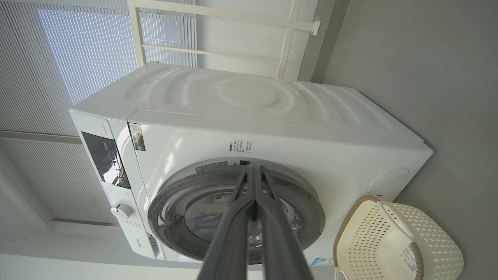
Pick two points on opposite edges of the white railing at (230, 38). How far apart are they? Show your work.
Real size ~ 82.0 cm
Edges: (133, 38), (291, 38)
Size in the image = 291 - 133 = 158 px
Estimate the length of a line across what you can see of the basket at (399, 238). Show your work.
Real size ~ 26.8 cm
Edges: (336, 238), (450, 238)
Size in the image = 450 - 336 = 114 px
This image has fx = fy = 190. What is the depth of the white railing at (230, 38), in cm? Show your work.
Distance from the camera = focal length * real size / size in the image = 190 * 82.0 / 158 = 98.6 cm
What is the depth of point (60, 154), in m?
1.384
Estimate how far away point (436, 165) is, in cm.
42.6
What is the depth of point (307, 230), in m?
0.508
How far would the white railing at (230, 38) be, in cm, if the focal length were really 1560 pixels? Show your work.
Distance from the camera = focal length * real size / size in the image = 1560 * 82.0 / 158 = 809.6 cm
